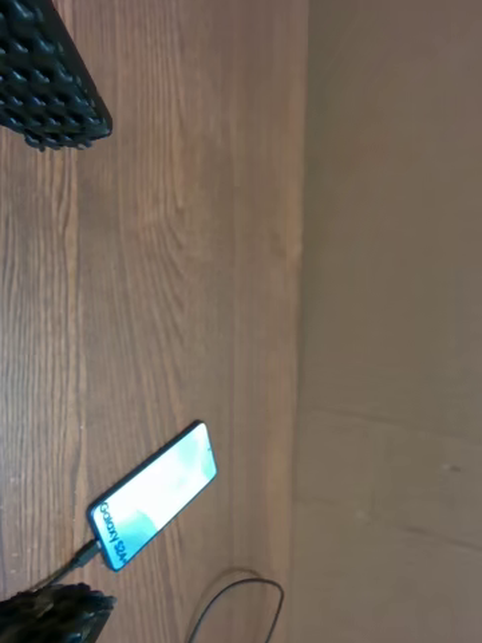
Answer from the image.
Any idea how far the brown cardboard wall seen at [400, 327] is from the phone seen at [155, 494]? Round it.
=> 38 cm.
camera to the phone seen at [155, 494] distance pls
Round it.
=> 42 cm.
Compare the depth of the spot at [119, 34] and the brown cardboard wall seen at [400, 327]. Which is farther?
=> The brown cardboard wall seen at [400, 327].
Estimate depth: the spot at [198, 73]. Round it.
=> 46 cm.
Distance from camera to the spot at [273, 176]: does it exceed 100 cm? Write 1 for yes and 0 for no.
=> 0
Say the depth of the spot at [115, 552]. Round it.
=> 38 cm.
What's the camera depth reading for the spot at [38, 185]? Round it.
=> 32 cm.
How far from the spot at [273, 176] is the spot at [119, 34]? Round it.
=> 26 cm.
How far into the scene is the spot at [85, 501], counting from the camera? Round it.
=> 36 cm.
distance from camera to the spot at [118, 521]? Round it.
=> 38 cm.
